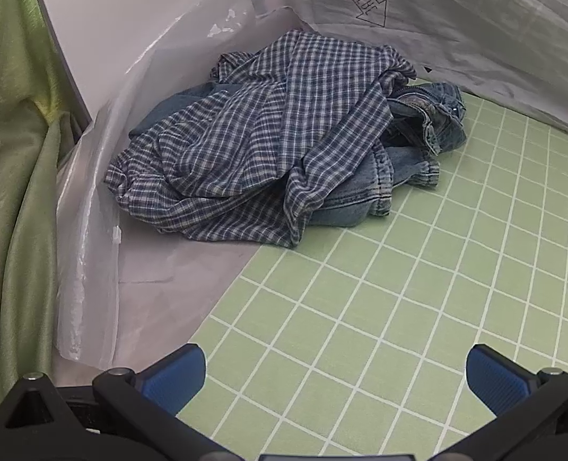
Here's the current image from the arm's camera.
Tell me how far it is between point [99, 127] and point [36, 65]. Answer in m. ~0.167m
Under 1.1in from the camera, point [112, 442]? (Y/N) N
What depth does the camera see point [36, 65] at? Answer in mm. ~408mm
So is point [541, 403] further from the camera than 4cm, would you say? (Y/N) Y
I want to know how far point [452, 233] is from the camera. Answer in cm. ~37.8cm
